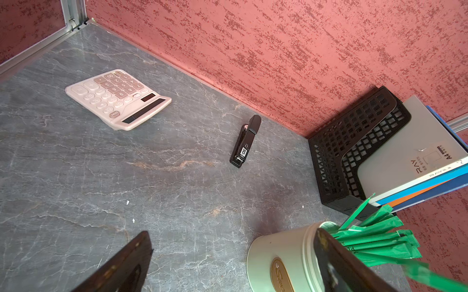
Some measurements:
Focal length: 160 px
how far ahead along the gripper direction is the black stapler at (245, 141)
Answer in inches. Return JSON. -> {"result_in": 12.2}
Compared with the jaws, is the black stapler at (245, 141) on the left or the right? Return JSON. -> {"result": "right"}
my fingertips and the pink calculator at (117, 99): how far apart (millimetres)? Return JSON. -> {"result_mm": 342}
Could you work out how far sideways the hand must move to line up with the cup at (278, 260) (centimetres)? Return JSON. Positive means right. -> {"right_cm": 6.9}
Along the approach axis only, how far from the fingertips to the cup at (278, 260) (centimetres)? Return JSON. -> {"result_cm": 8.3}
